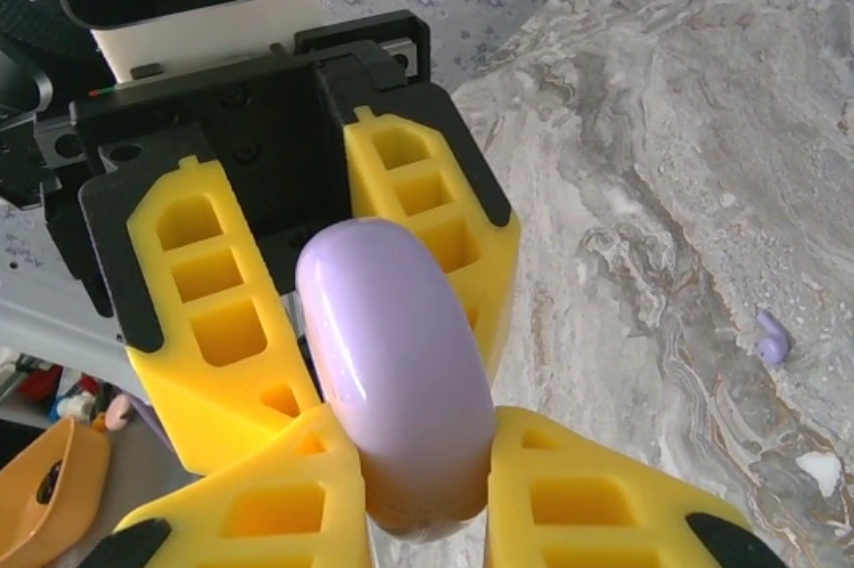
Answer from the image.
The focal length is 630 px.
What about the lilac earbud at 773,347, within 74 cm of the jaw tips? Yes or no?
Yes
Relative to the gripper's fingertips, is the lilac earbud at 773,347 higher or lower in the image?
Higher
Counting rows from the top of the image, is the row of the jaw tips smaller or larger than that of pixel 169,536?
Smaller
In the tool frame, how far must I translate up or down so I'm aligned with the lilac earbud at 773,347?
Down: 14.7 cm
